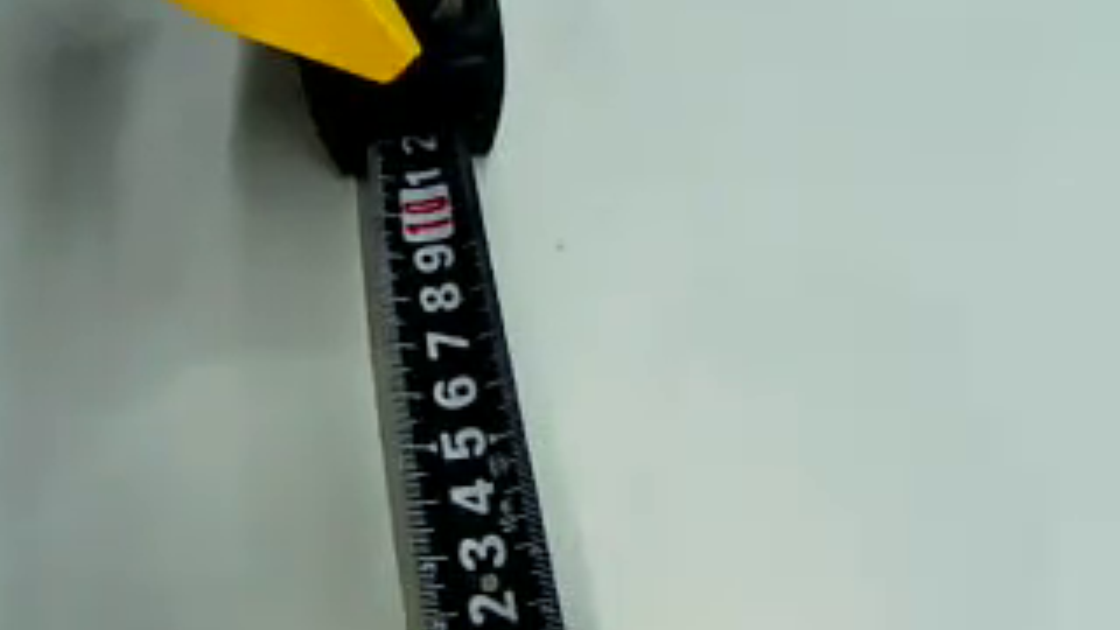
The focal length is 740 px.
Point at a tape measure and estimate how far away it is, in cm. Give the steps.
Position in the image: (456, 456)
Edges: (385, 449), (523, 425)
Span in the image = √((523 − 385)² + (449 − 425)²) = 140 px
Real span ≈ 2.5 cm
Depth = focal length × real span / span in the image = 740 × 2.5 / 140 = 13.2 cm
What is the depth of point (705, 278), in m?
0.159
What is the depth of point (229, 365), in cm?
15.2
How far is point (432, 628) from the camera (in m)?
0.115
